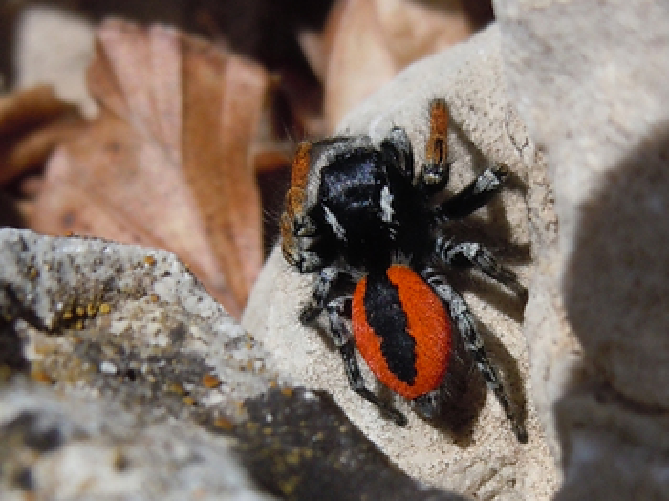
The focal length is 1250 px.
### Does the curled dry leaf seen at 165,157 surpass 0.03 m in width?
No

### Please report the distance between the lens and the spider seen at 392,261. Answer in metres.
0.040 m from the camera.

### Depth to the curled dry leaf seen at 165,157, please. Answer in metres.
The depth is 0.046 m.

